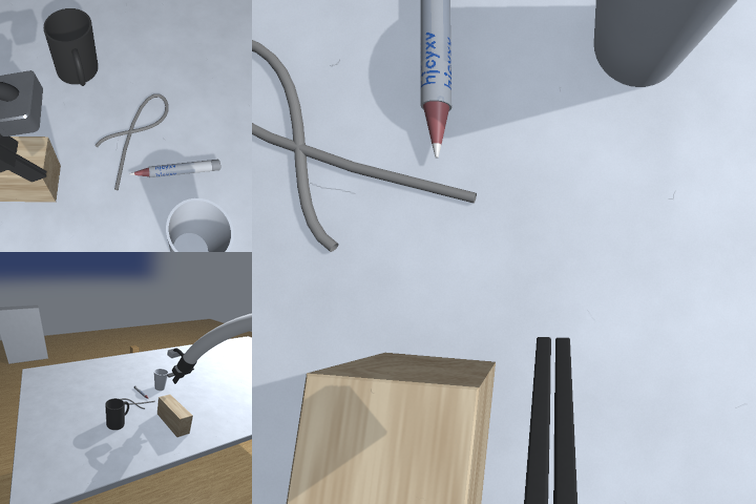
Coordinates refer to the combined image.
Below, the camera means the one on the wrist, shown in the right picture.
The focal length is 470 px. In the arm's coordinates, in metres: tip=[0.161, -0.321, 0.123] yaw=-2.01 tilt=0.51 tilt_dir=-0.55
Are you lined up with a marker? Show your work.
Marker: pixel (436, 67)
Where the gripper would land: (538, 341)
Offset right in the image ≈ -0.058 m
Offset up in the image ≈ 0.144 m
Image right, in the arm's axes = (cos(yaw), sin(yaw)) = (cos(-2.01), sin(-2.01)) = (-0.425, -0.905)
Image up, in the arm's axes = (-sin(yaw), cos(yaw)) = (0.905, -0.425)
Move = offset right × image right + offset up × image up = -0.058 × (-0.425, -0.905) + 0.144 × (0.905, -0.425) = (0.155, -0.009) m
New position = tip + move = (0.161, -0.321) + (0.155, -0.009) = (0.316, -0.330) m
Length of the move = √(0.155² + (-0.009)²) = 0.155 m
Lined up (within 0.02 m)? 0.155 ≥ 0.02, so no
